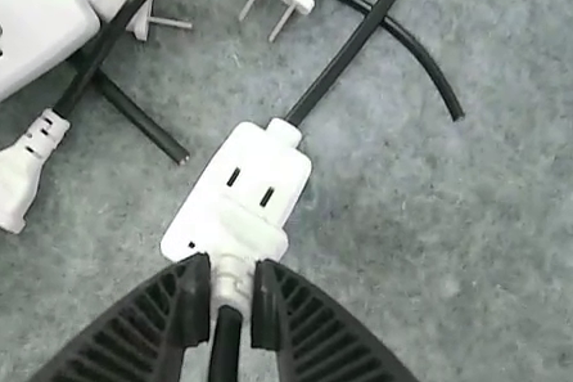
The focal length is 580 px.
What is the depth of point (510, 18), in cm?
21.3
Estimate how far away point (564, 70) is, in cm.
21.3
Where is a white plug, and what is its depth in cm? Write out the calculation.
Position in the image: (238, 207)
Edges: (196, 183), (285, 234)
Size in the image = √((285 − 196)² + (234 − 183)²) = 103 px
Physical size ≈ 3.2 cm
Distance from the camera = focal length × physical size / size in the image = 580 × 3.2 / 103 = 18.0 cm
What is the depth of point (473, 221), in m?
0.204
